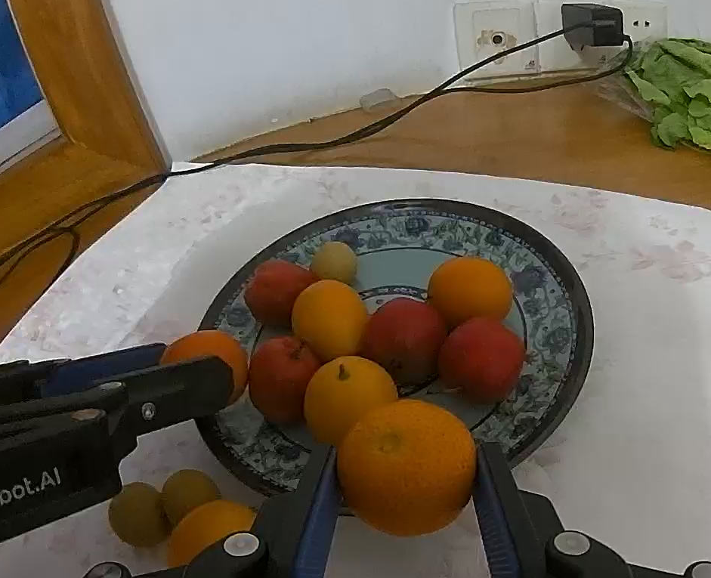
camera range to point 138,329:
10 in
camera range to point 16,230:
18 in
camera range to point 289,236:
10 in
